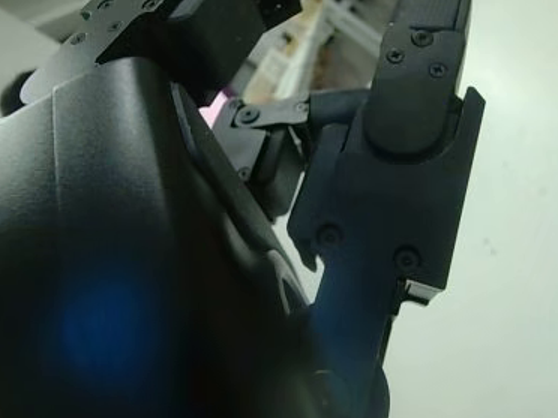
When the spot at (543,318) and the spot at (407,324) are compared by camera distance, the farther is the spot at (407,324).
The z-distance from the camera to the spot at (365,372) is 74 mm.
Looking through the camera, the spot at (515,412) is about 177 mm away.
Along the camera's viewing axis, the spot at (552,5) is 300 mm out.
Comparing the spot at (512,321) and the spot at (426,182), the more distant object is the spot at (512,321).
The 3D distance between the spot at (426,182) and the spot at (407,324) comes to 223 mm.
